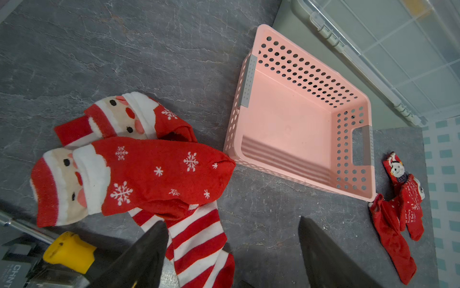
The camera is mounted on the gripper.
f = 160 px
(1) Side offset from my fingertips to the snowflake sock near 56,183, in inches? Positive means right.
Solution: -7.6
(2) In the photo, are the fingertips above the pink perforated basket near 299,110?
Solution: no
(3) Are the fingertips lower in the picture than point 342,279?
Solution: no
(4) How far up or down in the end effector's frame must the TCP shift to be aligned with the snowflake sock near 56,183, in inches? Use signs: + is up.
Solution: -1.3
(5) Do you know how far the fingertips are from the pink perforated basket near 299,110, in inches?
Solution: 12.9
